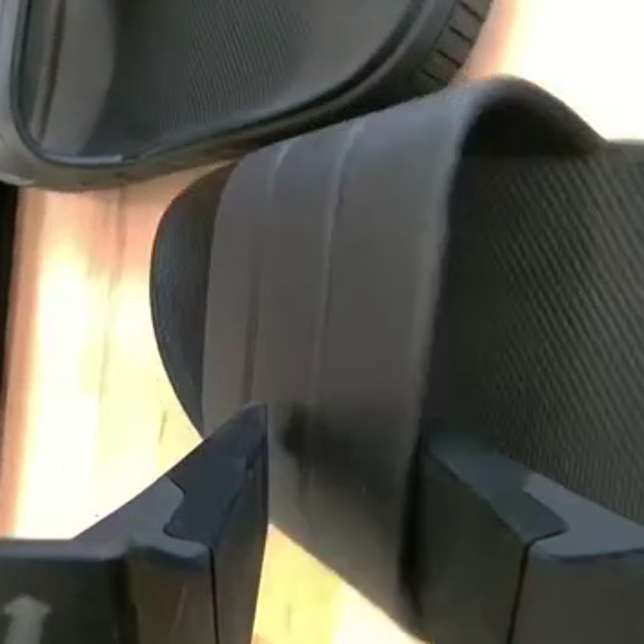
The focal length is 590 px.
Getting the TCP in line with the black slide @ [137, 86] takes 5.8 centimeters to the left and 6.4 centimeters up.
Along the camera's viewing axis, the black slide @ [137, 86] is 20.0 centimeters out.
